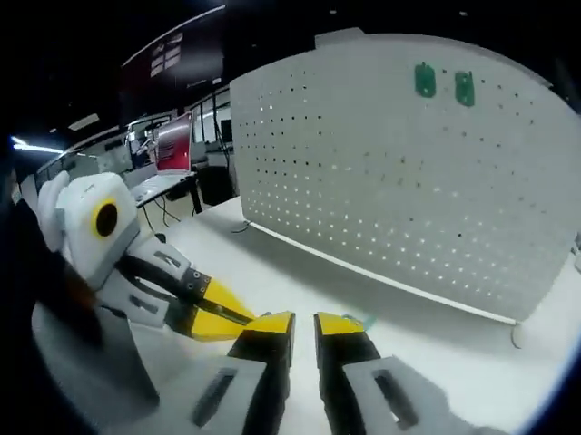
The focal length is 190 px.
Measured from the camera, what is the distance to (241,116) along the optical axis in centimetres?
36.0

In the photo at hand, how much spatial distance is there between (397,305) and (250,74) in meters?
0.505

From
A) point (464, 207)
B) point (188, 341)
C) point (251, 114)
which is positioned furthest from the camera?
point (251, 114)

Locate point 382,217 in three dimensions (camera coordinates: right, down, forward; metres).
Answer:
(0.120, -0.006, 0.265)

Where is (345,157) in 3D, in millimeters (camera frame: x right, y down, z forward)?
(65, -94, 264)

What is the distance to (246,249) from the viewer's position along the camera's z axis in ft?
1.332

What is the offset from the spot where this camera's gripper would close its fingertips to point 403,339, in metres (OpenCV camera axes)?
(0.130, 0.108, 0.073)

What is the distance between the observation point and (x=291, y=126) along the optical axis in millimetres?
296

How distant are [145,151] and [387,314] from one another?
479.8 centimetres

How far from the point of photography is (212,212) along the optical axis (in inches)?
23.10

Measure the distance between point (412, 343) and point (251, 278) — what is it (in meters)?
0.287

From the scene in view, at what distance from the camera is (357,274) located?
0.327 m

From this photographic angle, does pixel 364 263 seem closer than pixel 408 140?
No

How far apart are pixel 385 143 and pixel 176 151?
2.479 feet

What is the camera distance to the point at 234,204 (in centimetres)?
63.5

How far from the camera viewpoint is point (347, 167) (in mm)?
269

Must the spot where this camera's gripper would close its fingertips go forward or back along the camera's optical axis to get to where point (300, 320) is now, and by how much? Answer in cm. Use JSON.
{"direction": "forward", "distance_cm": 12.2}

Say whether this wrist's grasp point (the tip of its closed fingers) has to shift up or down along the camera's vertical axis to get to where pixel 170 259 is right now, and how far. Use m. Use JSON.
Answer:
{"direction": "up", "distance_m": 0.024}

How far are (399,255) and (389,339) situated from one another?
0.130m

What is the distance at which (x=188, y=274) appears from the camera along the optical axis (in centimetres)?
12.9

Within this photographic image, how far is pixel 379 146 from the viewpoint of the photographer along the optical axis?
0.740ft

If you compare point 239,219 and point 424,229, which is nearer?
point 424,229

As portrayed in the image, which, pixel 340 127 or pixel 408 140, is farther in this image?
pixel 340 127

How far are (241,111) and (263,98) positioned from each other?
80 mm

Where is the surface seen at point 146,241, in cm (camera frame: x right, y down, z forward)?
(-13.3, 1.7, 12.5)

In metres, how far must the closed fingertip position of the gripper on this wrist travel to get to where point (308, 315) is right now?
0.153

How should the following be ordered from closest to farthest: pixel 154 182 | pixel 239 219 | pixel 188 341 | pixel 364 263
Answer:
1. pixel 188 341
2. pixel 364 263
3. pixel 239 219
4. pixel 154 182
